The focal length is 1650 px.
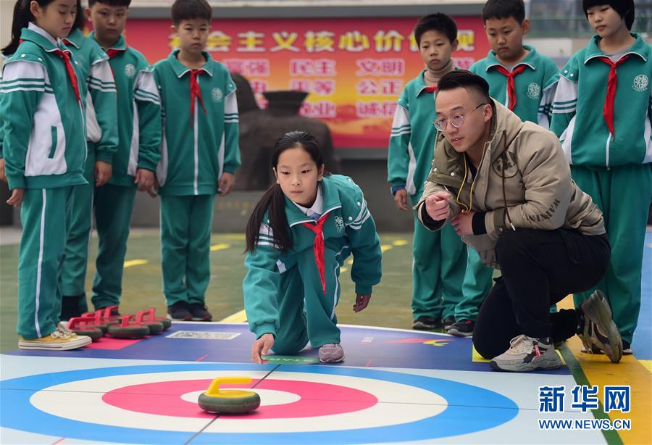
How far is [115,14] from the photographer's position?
336 inches

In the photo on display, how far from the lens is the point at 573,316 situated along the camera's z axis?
260 inches

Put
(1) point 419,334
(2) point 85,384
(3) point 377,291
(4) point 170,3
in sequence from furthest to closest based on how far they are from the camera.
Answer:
(4) point 170,3
(3) point 377,291
(1) point 419,334
(2) point 85,384

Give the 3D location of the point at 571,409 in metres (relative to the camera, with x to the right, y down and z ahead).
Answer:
(0.74, 0.56, 4.99)

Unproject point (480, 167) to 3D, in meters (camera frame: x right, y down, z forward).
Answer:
(0.55, -0.20, 5.91)

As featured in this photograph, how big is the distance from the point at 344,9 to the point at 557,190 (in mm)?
15159

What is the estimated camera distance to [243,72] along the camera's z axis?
21.2 metres

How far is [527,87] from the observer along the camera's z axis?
791 centimetres

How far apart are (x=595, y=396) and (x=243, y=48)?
1620 centimetres

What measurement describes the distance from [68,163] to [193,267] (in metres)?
2.04

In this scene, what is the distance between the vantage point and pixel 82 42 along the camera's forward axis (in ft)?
26.3

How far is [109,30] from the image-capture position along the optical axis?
855 centimetres

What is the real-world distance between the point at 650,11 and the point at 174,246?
533 inches

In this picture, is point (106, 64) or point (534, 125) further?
point (106, 64)

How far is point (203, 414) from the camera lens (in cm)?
479

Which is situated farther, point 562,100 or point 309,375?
point 562,100

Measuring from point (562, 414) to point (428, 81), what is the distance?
3.89m

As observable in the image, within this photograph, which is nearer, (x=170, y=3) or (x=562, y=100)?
(x=562, y=100)

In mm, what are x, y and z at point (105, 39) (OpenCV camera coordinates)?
(-1150, -953, 8586)

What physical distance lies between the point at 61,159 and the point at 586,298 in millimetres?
2298

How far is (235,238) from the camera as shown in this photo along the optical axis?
1892 cm

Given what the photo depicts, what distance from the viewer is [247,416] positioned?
15.6 ft

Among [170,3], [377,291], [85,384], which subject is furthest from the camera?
[170,3]
